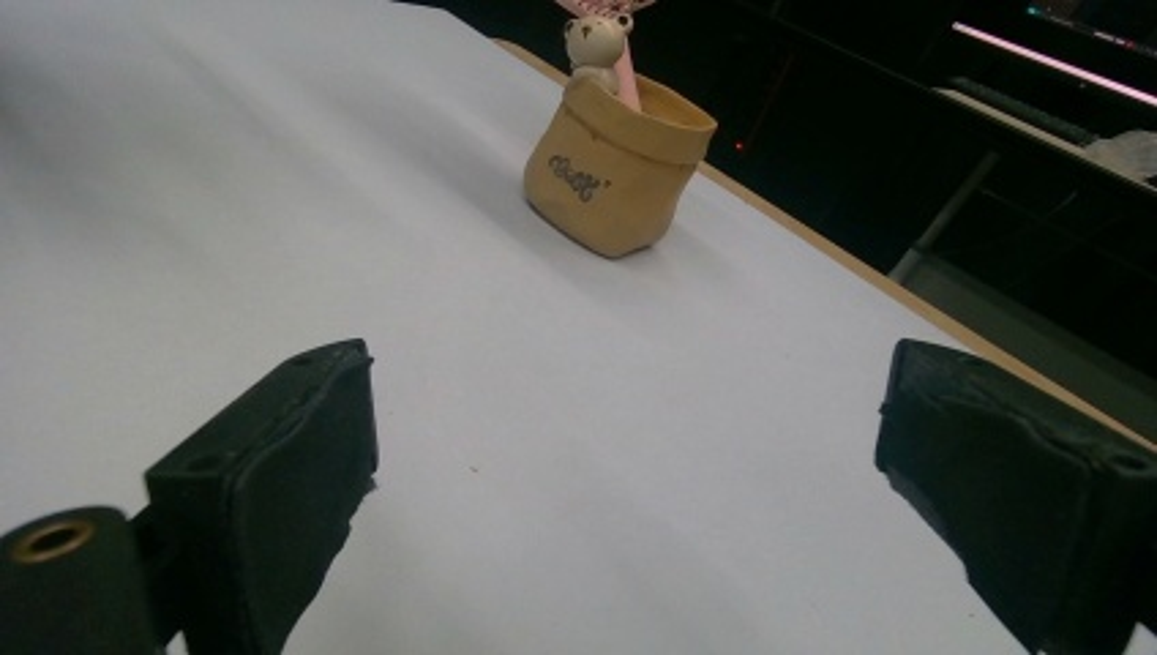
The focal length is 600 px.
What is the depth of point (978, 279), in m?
1.48
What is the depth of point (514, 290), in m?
0.26
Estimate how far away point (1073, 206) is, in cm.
134.6
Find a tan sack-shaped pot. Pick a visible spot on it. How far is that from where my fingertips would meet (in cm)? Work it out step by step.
Where the fingertips would meet: at (624, 362), depth ≈ 11.2 cm
Tan sack-shaped pot: at (620, 162), depth ≈ 28.6 cm
Forward = object depth − fingertip depth = 28.6 − 11.2 = 17.4 cm
Right of the fingertips ≈ 1.2 cm
Down from the fingertips ≈ -8.6 cm
Straight-line distance = √(forward² + right² + down²) = √(17.4² + 1.2² + (-8.6)²) = 19.4 cm
